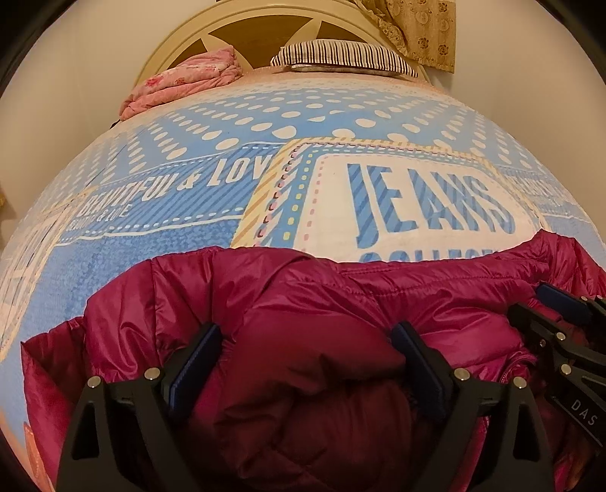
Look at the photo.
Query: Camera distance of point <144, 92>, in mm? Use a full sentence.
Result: From where the picture was taken, point <144, 92> is about 617 millimeters away.
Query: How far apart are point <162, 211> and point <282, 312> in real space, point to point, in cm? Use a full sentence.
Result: A string stretched from point <162, 211> to point <282, 312> would measure 16.2 centimeters.
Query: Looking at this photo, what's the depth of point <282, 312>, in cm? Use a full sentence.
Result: From the lens, point <282, 312> is about 8.5 centimeters away.
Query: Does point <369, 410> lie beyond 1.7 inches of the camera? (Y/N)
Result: Y
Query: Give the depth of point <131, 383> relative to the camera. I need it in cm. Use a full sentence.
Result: Seen from the camera, point <131, 383> lies at a depth of 5.5 centimeters.
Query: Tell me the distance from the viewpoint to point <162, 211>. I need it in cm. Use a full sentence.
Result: The estimated depth of point <162, 211> from the camera is 17.7 centimeters.
